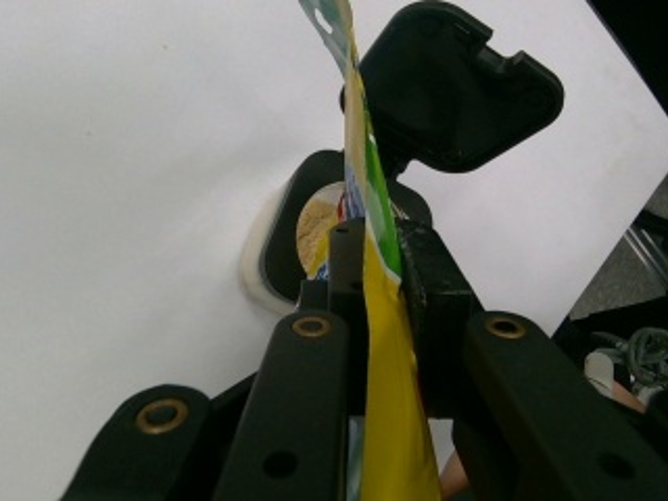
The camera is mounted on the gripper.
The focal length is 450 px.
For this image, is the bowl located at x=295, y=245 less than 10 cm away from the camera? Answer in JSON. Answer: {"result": false}
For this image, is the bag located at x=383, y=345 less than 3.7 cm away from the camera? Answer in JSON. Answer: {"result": false}
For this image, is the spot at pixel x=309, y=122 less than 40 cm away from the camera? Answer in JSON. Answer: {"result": true}
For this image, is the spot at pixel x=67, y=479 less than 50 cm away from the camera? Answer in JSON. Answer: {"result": true}
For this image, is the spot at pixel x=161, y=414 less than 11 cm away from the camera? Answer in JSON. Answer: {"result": true}
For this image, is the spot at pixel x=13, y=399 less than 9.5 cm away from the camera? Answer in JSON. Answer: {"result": false}
